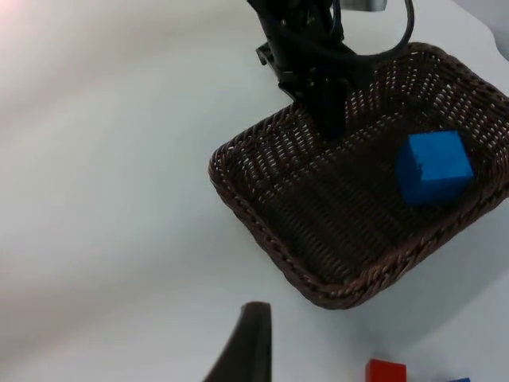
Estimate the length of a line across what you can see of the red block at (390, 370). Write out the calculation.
Real size ≈ 3.2 cm
Edges: (366, 370), (406, 370)
Size in pixels = 406 - 366 = 40 px
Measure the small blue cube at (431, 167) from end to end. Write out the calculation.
Real size ≈ 7.0 cm
Edges: (395, 171), (469, 163)
Size in pixels = sqrt((469 - 395)^2 + (171 - 163)^2) = 74 px
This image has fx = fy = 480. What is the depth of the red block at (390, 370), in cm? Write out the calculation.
Distance = focal length * real size / size in pixels = 480 * 3.2 / 40 = 38.4 cm
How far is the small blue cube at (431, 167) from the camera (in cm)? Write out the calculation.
Distance = focal length * real size / size in pixels = 480 * 7.0 / 74 = 45.4 cm
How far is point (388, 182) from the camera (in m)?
0.51
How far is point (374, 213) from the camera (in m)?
0.49
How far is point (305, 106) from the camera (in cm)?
46.8
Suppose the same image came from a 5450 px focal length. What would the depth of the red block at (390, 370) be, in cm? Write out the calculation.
Distance = focal length * real size / size in pixels = 5450 * 3.2 / 40 = 436.0 cm
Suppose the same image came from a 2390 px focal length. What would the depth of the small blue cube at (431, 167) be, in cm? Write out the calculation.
Distance = focal length * real size / size in pixels = 2390 * 7.0 / 74 = 226.1 cm
